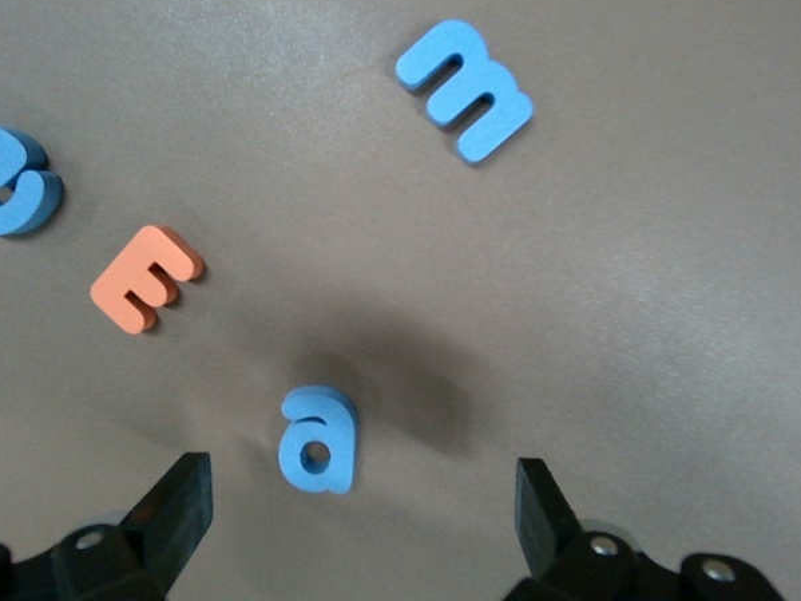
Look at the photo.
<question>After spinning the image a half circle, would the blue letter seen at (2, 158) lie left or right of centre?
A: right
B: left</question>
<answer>A</answer>
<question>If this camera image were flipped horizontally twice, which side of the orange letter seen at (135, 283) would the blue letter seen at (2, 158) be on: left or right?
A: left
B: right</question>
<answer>A</answer>
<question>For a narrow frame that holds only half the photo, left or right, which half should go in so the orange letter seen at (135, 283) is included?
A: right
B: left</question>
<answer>B</answer>
